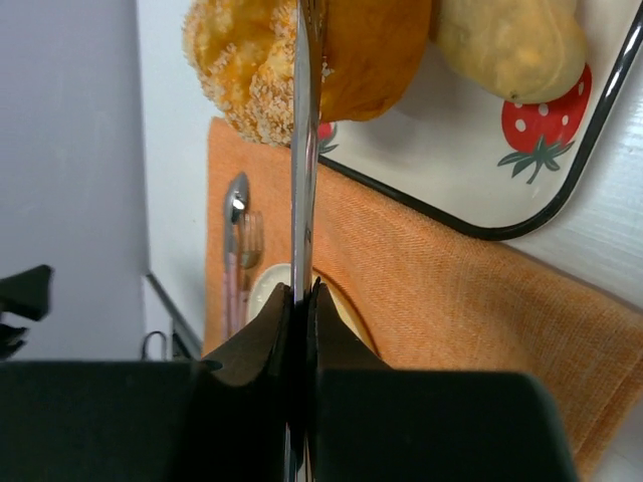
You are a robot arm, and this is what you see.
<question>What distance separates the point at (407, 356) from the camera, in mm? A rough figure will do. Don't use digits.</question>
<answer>Two hundred seventy-seven millimetres.</answer>
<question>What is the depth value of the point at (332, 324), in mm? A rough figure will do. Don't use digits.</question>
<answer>One hundred two millimetres.</answer>
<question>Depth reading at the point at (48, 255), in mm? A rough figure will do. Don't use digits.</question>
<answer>Seven hundred sixty-five millimetres.</answer>
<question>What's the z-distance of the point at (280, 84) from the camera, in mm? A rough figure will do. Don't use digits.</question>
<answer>One hundred seventy-five millimetres.</answer>
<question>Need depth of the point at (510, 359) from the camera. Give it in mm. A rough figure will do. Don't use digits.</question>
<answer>Two hundred seven millimetres.</answer>
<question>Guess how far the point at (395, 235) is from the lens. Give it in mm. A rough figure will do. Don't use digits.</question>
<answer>Two hundred fifty-four millimetres.</answer>
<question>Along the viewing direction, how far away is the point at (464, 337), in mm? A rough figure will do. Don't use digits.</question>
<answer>Two hundred thirty-two millimetres.</answer>
